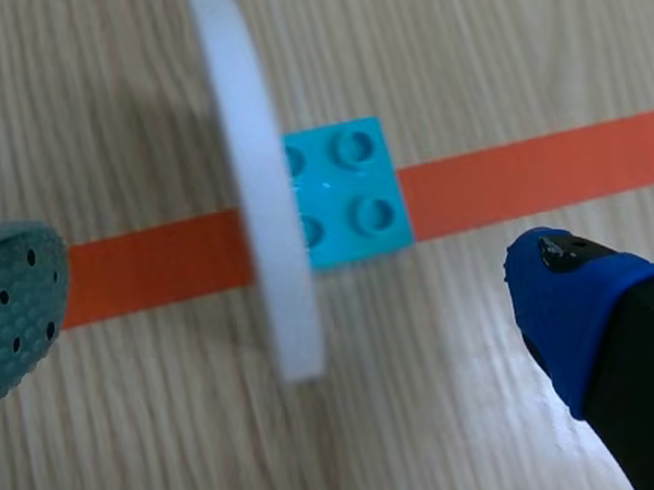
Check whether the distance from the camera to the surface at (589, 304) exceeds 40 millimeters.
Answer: Yes.
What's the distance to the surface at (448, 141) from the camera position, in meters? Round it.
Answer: The depth is 0.16 meters.
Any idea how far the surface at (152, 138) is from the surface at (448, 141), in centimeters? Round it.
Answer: I get 8 centimeters.
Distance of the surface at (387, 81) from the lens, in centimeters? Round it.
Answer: Somewhere near 16 centimeters.
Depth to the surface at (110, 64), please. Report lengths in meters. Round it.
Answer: 0.16 meters, roughly.
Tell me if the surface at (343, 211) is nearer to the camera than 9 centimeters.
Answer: No.
